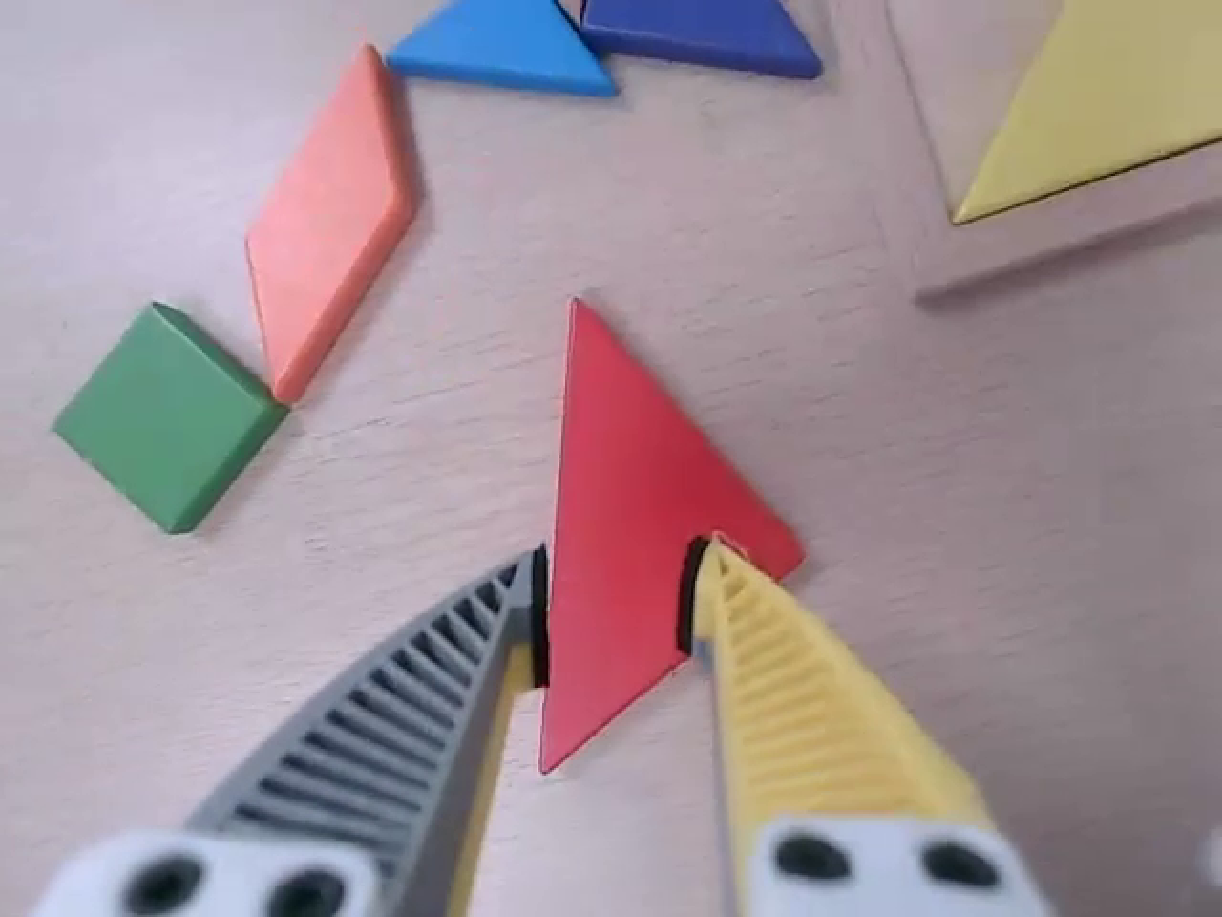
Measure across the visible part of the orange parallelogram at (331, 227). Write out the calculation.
Physical size ≈ 2.8 cm
Opposite edges: (271, 191), (387, 261)
Size in the image = √((387 − 271)² + (261 − 191)²) = 135 px
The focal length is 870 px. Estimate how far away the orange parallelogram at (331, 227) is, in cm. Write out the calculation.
Distance from the camera = focal length × physical size ÷ size in the image = 870 × 2.8 ÷ 135 = 18.0 cm
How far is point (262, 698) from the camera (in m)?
0.184
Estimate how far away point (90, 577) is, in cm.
18.9
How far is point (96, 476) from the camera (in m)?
0.189
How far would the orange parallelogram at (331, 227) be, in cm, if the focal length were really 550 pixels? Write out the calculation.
Distance from the camera = focal length × physical size ÷ size in the image = 550 × 2.8 ÷ 135 = 11.4 cm
